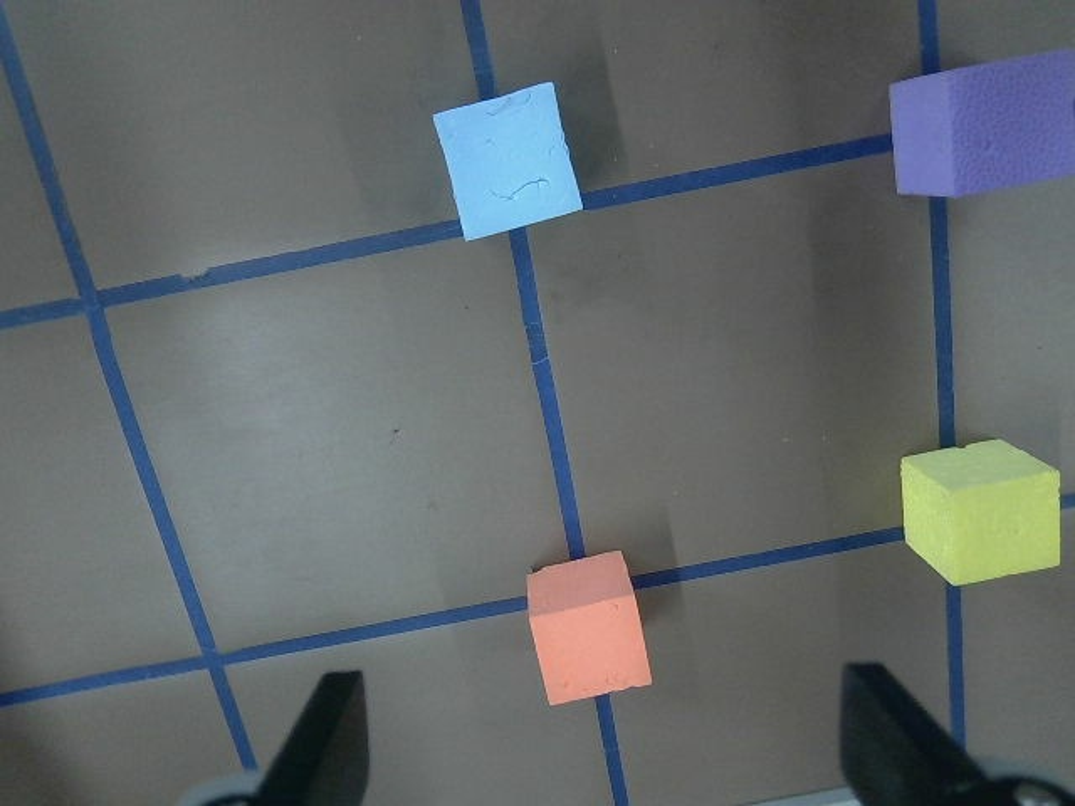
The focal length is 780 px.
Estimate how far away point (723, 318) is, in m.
0.46
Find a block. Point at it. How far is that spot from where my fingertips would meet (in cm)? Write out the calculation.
Where the fingertips would meet: at (598, 684), depth ≈ 16.0 cm
Block: at (986, 126), depth ≈ 37.1 cm
Ahead = object depth − fingertip depth = 37.1 − 16.0 = 21.1 cm
Right of the fingertips ≈ 20.1 cm
Down from the fingertips ≈ -19.0 cm
Total distance = √(ahead² + right² + down²) = √(21.1² + 20.1² + (-19.0)²) = 34.8 cm
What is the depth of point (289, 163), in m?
0.42
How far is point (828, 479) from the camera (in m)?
0.49
